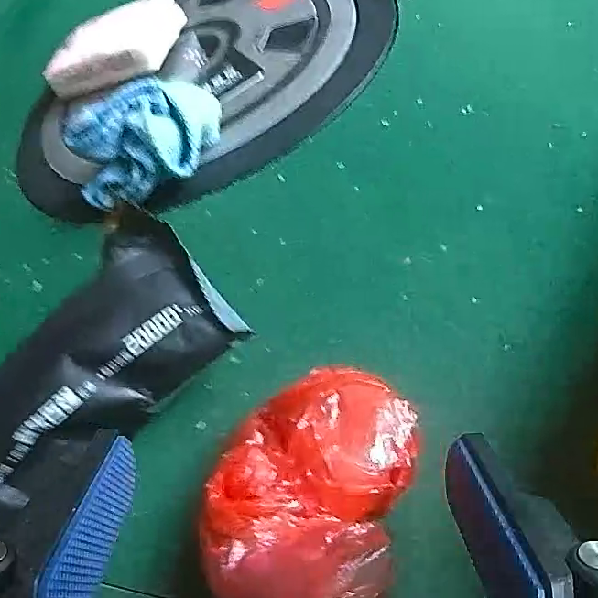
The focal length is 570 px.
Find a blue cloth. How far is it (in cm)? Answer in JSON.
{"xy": [148, 130], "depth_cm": 21.6}
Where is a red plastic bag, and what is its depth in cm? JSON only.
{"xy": [296, 552], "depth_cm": 11.6}
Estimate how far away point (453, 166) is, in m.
0.195
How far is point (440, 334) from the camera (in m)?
0.165
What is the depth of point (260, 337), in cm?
18.5
